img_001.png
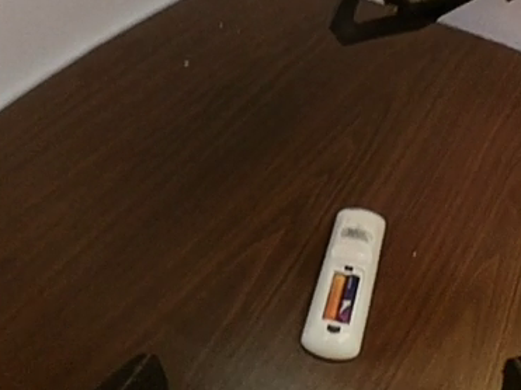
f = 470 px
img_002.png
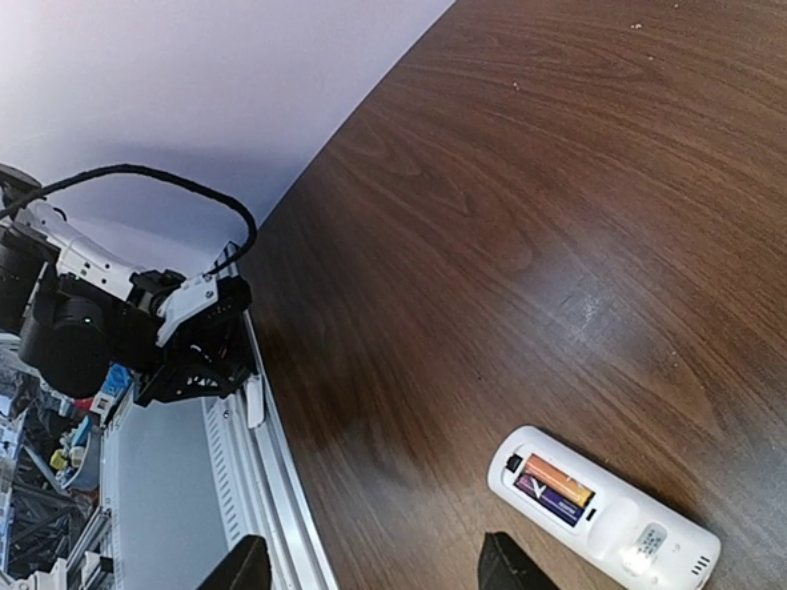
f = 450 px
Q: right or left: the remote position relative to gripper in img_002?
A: right
